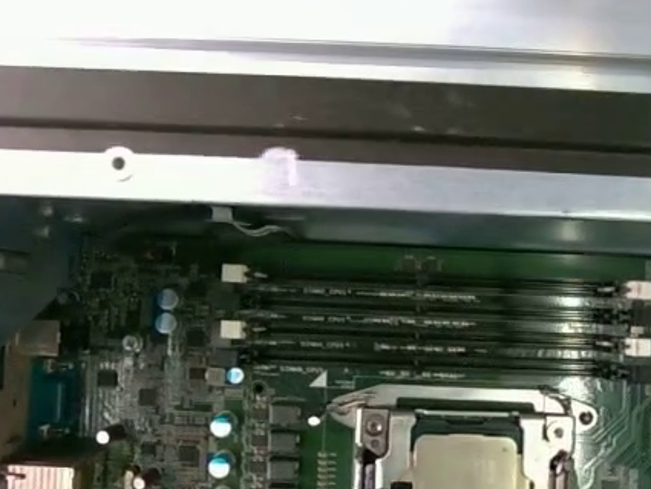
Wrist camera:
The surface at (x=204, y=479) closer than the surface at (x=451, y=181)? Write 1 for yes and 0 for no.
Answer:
0
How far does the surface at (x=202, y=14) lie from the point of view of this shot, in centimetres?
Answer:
27.2 centimetres
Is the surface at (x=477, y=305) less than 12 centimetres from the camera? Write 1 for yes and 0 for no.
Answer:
0
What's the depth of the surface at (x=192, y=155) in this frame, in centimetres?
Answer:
8.8 centimetres
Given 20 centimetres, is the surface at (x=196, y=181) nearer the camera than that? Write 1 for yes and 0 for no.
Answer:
1
